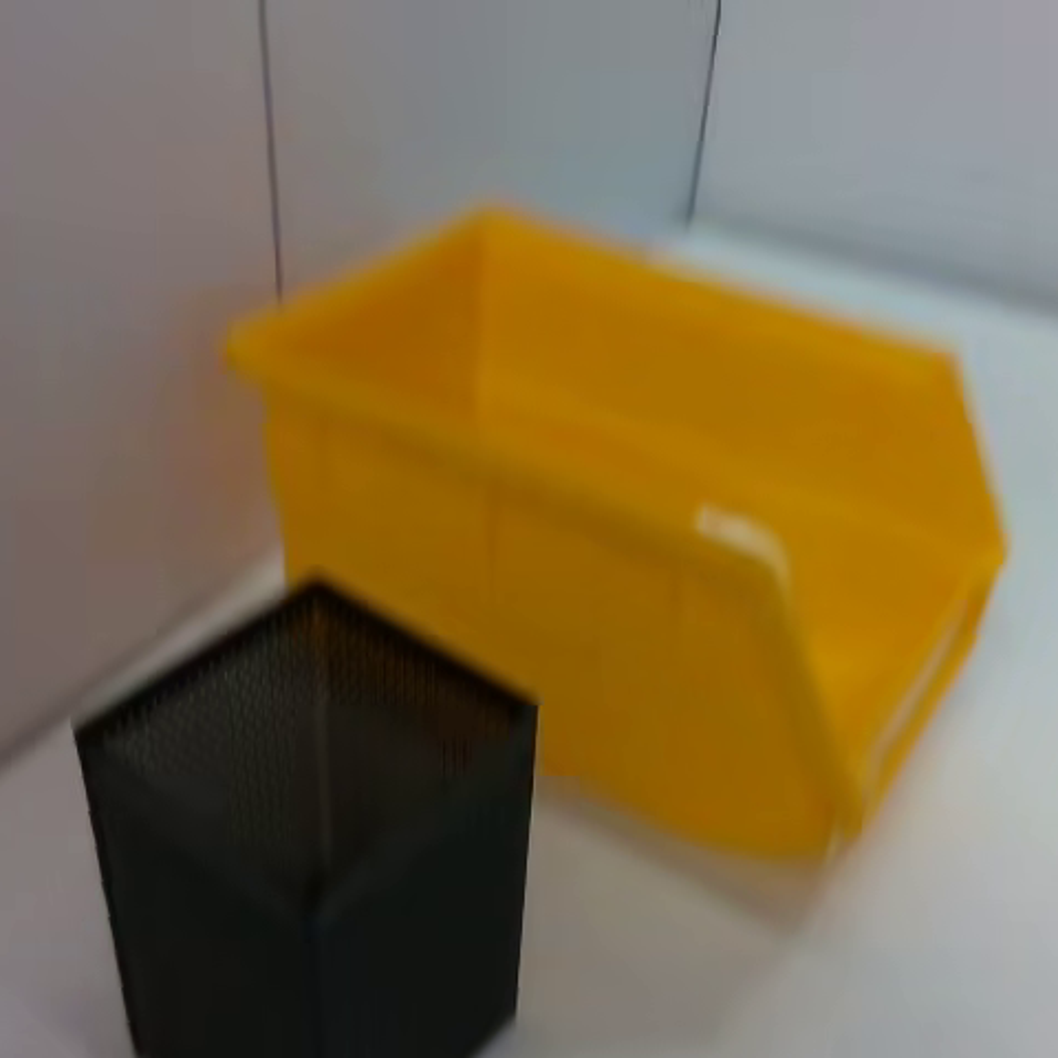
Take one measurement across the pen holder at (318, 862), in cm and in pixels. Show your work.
Actual span ≈ 9.7 cm
Edges: (91, 821), (530, 821)
Apparent span = 530 - 91 = 439 px
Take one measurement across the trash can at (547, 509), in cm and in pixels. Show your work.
Actual span ≈ 24.0 cm
Edges: (266, 419), (971, 645)
Apparent span = √((971 - 266)² + (645 - 419)²) = 740 px
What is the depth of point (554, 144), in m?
0.631
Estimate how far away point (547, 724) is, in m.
0.421
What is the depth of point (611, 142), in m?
0.689
